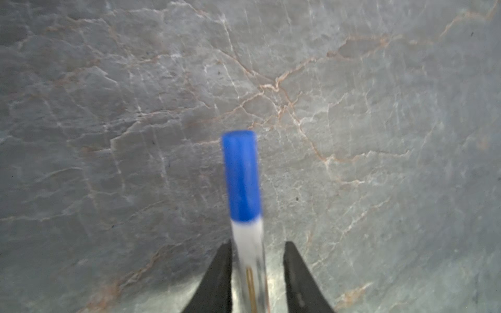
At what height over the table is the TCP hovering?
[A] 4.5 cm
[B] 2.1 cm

[B]

